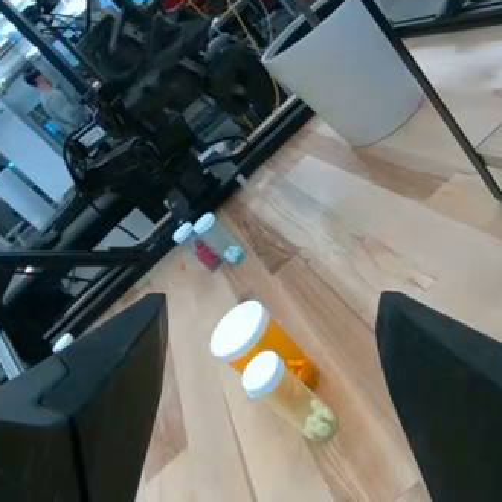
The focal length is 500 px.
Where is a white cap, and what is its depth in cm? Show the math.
Location: (241, 327)
Opposite edges: (215, 355), (263, 306)
Apparent size = √((263 − 215)² + (355 − 306)²) = 69 px
Real size ≈ 4.2 cm
Depth = focal length × real size ÷ apparent size = 500 × 4.2 ÷ 69 = 30.4 cm
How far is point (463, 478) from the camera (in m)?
0.07
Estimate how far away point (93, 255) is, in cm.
72.3
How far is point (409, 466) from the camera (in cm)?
24.2
